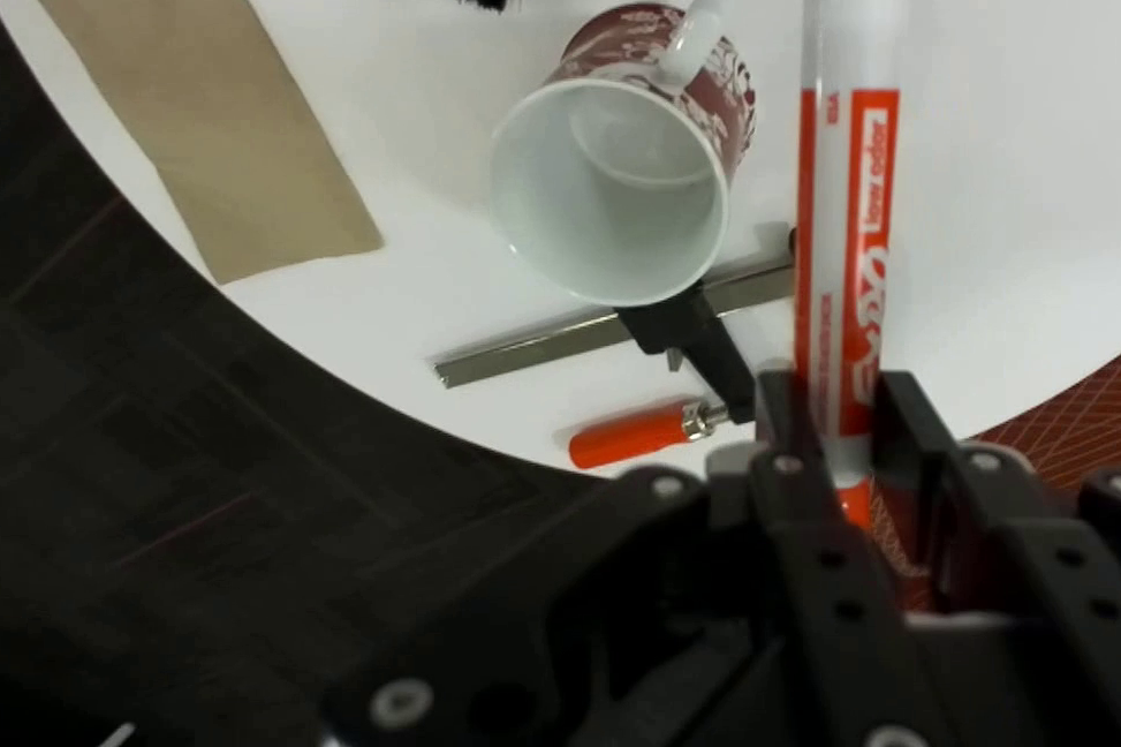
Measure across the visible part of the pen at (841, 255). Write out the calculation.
True size ≈ 1.7 cm
Opposite edges: (797, 252), (887, 259)
Size in pixels = sqrt((887 - 797)^2 + (259 - 252)^2) = 90 px
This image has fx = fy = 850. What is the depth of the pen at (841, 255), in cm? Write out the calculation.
Depth = focal length * true size / size in pixels = 850 * 1.7 / 90 = 16.1 cm
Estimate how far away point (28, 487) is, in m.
2.123
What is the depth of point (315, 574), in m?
2.140
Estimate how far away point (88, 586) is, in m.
2.411
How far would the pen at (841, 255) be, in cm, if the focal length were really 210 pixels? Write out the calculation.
Depth = focal length * true size / size in pixels = 210 * 1.7 / 90 = 4.0 cm
